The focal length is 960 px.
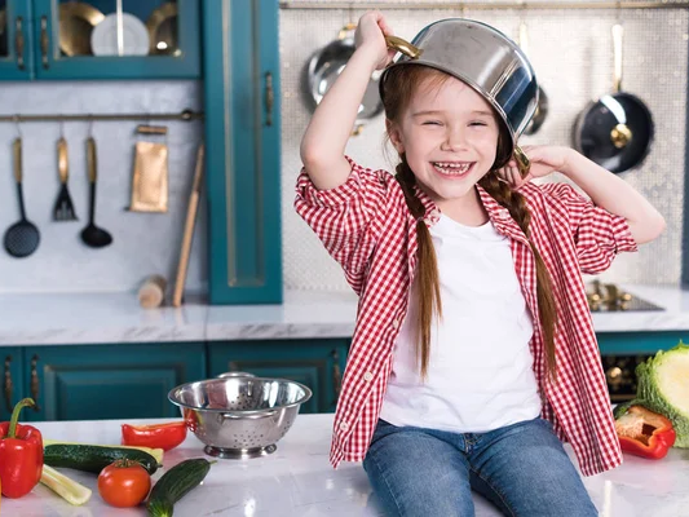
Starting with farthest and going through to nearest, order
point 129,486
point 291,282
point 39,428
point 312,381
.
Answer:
point 291,282
point 312,381
point 39,428
point 129,486

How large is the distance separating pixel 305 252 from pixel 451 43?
1.94m

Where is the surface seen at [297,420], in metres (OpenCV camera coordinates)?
(-0.09, 0.31, 1.85)

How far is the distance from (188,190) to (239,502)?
2.03 meters

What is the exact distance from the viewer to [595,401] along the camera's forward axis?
160 centimetres

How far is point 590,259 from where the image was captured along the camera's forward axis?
1713 millimetres

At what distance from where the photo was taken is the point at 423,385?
1.59m

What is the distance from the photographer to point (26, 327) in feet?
8.90

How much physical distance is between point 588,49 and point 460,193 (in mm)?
1952

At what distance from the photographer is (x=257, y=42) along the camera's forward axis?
2903 millimetres

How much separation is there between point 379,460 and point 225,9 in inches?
71.1

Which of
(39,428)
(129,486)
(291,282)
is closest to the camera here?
(129,486)

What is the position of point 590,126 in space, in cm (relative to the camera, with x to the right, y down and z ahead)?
(85, -46, 330)

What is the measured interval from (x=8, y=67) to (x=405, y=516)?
214 cm

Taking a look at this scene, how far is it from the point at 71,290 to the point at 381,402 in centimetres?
204

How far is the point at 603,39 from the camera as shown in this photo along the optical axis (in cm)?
332

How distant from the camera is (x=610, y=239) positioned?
1.70 meters

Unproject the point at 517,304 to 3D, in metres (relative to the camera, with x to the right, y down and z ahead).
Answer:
(0.30, 0.08, 1.64)

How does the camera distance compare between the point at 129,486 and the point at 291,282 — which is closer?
the point at 129,486

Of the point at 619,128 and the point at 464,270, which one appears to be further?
the point at 619,128

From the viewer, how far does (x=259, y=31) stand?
290 centimetres

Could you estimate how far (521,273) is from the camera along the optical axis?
1.65 meters

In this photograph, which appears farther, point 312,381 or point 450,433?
point 312,381
